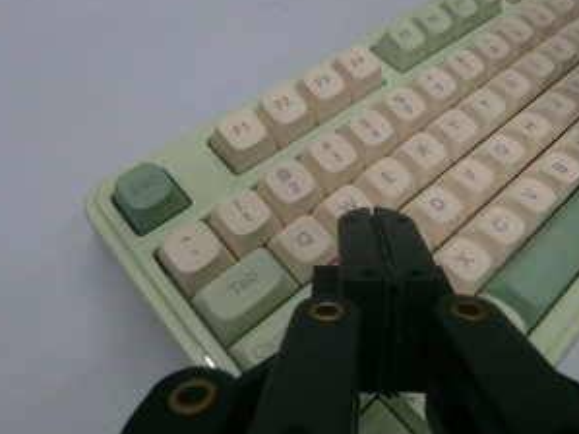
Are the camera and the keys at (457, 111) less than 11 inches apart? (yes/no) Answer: Yes
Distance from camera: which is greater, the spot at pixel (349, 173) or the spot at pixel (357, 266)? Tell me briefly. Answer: The spot at pixel (349, 173).
